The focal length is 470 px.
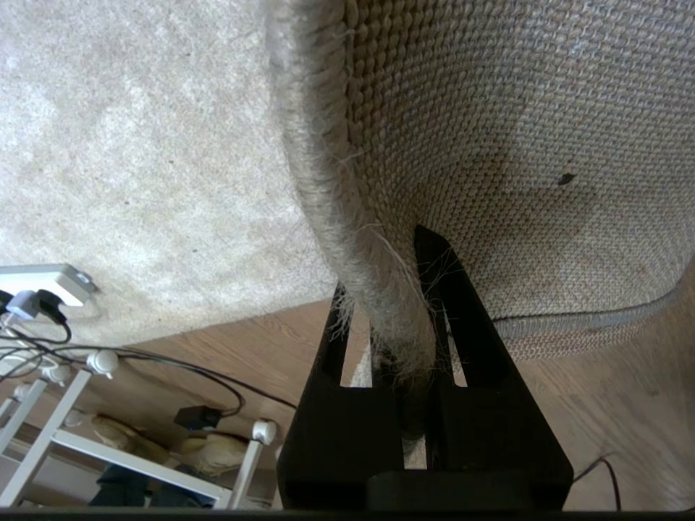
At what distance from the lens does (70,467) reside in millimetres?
1860

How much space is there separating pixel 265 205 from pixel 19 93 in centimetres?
22.0

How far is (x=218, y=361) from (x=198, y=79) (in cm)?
58.0

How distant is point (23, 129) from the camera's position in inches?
17.19

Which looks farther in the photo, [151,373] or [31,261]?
[151,373]

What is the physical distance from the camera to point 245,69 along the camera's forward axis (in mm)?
328

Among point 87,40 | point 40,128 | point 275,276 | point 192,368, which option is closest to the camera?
point 87,40

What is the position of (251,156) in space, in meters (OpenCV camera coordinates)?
(-0.079, -0.085, 0.393)

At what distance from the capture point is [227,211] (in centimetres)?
46.1

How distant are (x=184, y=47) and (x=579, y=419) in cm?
67.1

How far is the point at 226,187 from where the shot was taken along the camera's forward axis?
431 millimetres

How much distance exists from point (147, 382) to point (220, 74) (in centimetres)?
88.6

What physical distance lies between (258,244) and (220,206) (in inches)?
2.25

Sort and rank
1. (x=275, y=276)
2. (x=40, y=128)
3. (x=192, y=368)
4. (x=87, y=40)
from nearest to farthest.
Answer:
1. (x=87, y=40)
2. (x=40, y=128)
3. (x=275, y=276)
4. (x=192, y=368)

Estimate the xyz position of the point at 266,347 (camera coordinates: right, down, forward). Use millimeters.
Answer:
(-124, 134, 726)

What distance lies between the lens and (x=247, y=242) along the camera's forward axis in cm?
49.3

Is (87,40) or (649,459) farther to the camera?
(649,459)

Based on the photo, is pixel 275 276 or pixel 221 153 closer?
pixel 221 153

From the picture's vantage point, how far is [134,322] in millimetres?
748

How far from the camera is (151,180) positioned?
45.0 centimetres

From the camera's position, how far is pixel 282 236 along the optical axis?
47.1 centimetres

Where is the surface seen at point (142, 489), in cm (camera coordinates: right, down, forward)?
(-60.5, 67.7, 138.8)

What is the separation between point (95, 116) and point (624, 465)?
34.69 inches
